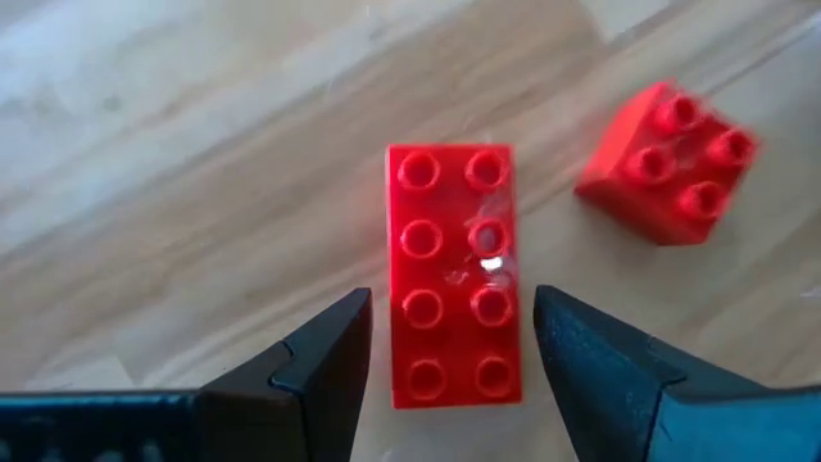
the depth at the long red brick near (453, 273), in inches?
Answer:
roughly 4.1 in
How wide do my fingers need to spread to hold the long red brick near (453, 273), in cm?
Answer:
roughly 3.2 cm
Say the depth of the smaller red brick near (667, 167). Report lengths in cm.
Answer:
roughly 10.6 cm
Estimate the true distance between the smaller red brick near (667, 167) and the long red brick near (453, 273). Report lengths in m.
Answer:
roughly 0.062 m
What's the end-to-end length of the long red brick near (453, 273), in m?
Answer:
roughly 0.064 m
